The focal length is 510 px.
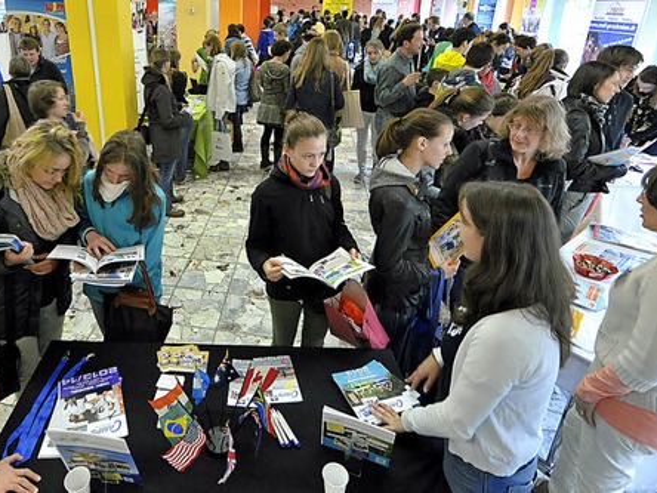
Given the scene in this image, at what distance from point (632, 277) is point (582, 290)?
0.92m

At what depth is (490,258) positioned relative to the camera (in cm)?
144

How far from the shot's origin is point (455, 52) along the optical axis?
230 inches

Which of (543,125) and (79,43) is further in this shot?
(79,43)

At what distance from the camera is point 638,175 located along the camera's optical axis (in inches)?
184

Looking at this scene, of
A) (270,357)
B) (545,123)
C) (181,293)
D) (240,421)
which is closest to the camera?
(240,421)

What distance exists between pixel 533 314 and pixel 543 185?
179 cm

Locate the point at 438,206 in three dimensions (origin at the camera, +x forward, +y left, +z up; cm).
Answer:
(305, -64, 23)

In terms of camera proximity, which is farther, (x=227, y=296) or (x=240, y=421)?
(x=227, y=296)

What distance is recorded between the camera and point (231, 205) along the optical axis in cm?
569

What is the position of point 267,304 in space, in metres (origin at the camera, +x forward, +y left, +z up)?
(3.91, 0.48, -0.45)

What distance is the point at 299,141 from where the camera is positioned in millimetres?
2213

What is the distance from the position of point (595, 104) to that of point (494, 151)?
3.97 feet

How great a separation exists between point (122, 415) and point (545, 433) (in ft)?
7.57

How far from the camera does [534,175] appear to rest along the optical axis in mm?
2988

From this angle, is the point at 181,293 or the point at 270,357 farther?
the point at 181,293

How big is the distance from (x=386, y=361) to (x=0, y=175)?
1.80 meters

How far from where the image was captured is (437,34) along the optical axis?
12452 millimetres

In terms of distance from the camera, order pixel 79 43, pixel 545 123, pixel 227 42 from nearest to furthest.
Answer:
pixel 545 123 < pixel 79 43 < pixel 227 42

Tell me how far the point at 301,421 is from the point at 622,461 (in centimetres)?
118

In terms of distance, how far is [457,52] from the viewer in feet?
19.9

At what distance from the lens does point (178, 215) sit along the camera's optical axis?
5.24 metres

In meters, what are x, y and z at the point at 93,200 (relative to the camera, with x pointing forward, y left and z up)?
(2.25, 1.09, 0.21)
